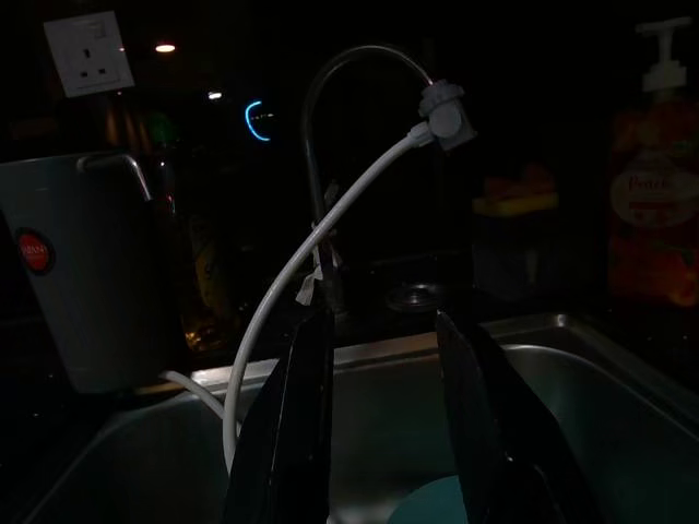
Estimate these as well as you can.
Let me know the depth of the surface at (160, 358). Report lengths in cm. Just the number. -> 48.2
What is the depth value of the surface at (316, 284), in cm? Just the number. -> 53.1
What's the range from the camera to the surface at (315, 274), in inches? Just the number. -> 20.2
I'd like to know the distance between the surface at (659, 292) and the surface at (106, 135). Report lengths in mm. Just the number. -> 646
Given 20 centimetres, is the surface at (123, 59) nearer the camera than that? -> no
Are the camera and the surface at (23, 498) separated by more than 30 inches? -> no
